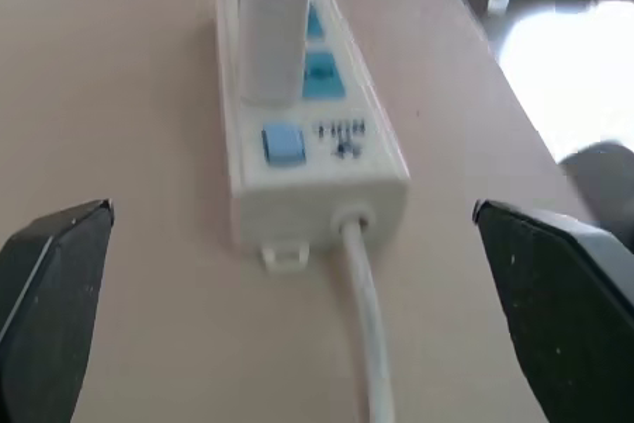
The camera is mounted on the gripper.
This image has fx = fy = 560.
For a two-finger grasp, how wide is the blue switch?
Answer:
1.3 cm.
